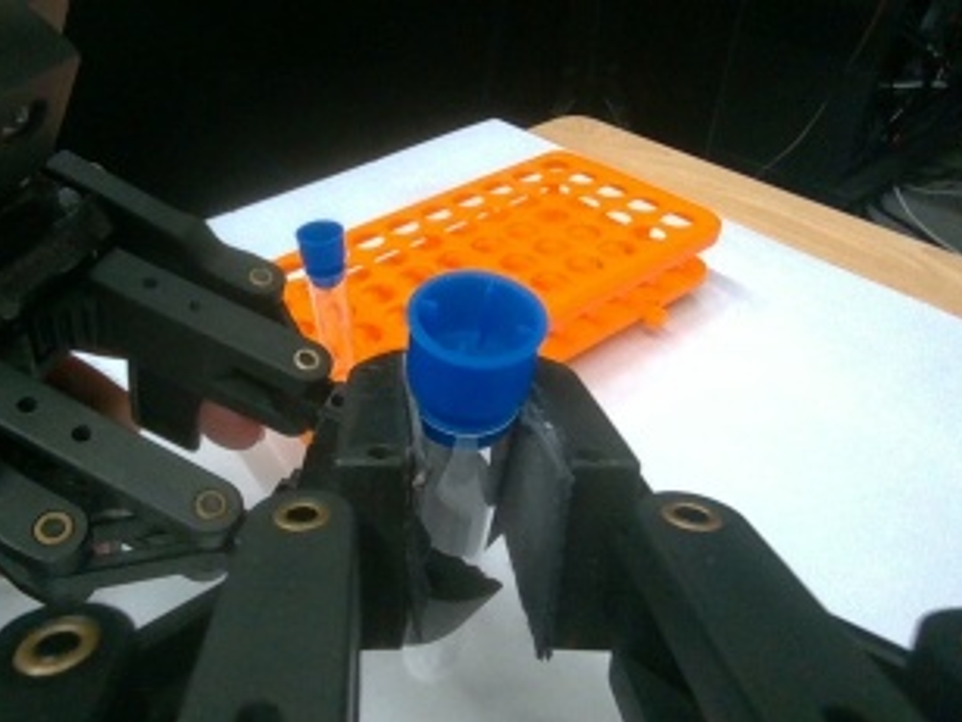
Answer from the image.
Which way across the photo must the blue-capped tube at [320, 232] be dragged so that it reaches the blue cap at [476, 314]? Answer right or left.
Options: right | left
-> right
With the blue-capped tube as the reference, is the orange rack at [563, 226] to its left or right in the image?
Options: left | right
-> right
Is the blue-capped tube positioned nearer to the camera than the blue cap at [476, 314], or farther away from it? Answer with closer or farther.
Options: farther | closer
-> farther
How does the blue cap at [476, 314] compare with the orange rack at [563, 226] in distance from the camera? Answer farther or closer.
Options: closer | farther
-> closer
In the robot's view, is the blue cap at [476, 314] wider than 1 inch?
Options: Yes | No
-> No
